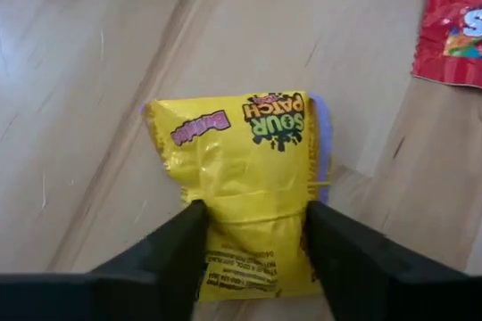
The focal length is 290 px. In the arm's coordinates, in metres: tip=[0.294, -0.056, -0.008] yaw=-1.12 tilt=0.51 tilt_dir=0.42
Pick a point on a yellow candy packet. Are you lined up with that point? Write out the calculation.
Yellow candy packet: pixel (241, 201)
Spot straight below the gripper: (256, 213)
Gap right in the picture ≈ -0.007 m
Gap up in the picture ≈ 0.003 m
Picture right, in the arm's axes = (cos(yaw), sin(yaw)) = (cos(-1.12), sin(-1.12)) = (0.436, -0.900)
Picture up, in the arm's axes = (-sin(yaw), cos(yaw)) = (0.900, 0.436)
Move = gap right * picture right + gap up * picture up = -0.007 * (0.436, -0.900) + 0.003 * (0.900, 0.436) = (0.000, 0.008) m
Goal = tip + move = (0.294, -0.056) + (0.000, 0.008) = (0.294, -0.048) m
Length of the move = sqrt(0.000^2 + 0.008^2) = 0.008 m
Lined up (within 0.02 m)? 0.008 < 0.02, so yes
